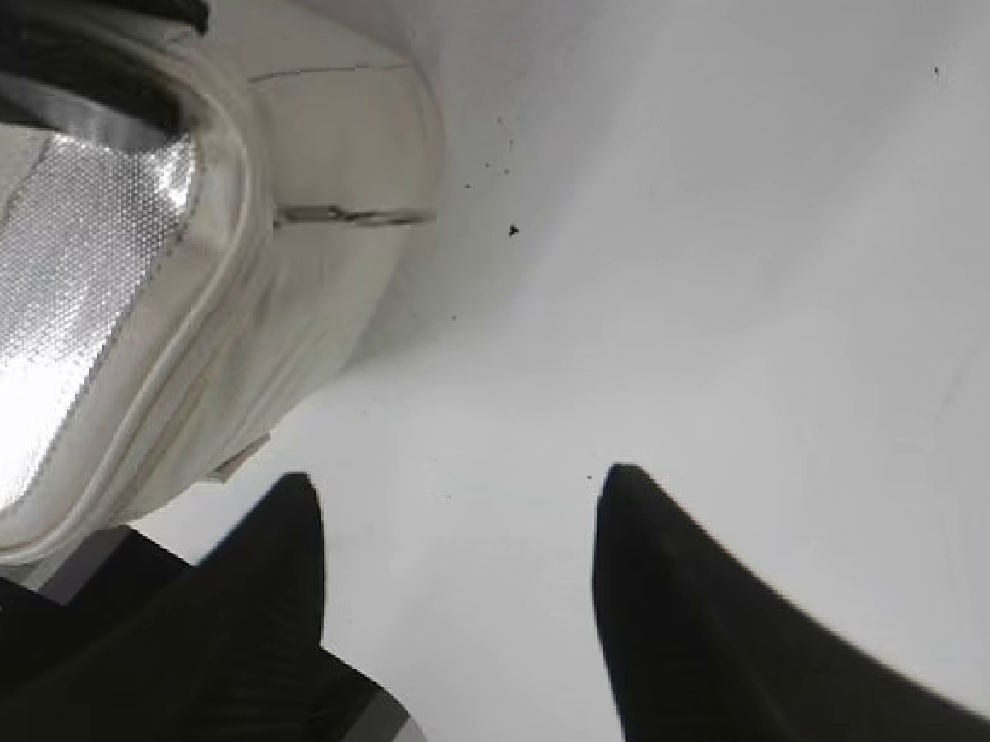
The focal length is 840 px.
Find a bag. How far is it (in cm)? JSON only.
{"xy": [169, 215], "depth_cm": 16.5}
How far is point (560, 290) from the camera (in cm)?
26.4
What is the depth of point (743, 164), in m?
0.24
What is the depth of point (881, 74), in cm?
22.0
